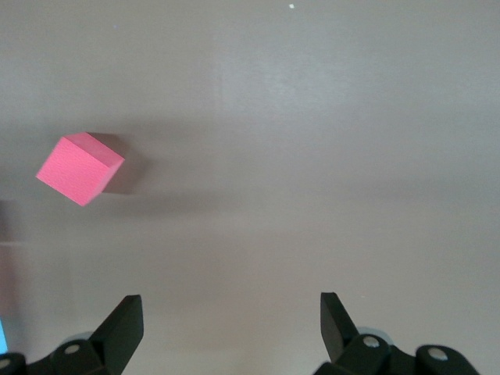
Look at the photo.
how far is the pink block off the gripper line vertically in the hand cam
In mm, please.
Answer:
62 mm up.
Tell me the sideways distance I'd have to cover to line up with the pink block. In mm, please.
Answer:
186 mm left.
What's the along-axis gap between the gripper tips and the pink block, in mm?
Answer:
192 mm.
